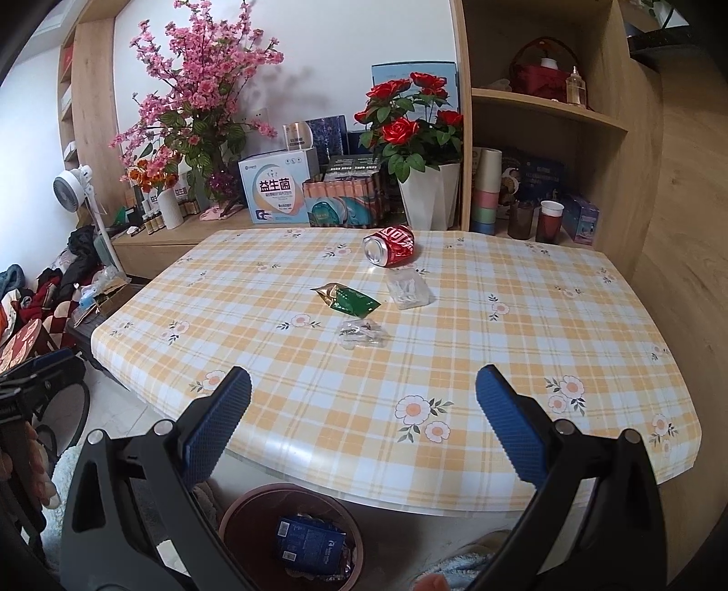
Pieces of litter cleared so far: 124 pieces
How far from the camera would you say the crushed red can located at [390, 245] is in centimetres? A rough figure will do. 52 centimeters
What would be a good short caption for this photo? Litter on a checked tablecloth
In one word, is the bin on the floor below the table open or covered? Open
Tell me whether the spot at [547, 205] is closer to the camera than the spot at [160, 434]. nope
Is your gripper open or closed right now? Open
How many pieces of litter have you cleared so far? 124 pieces
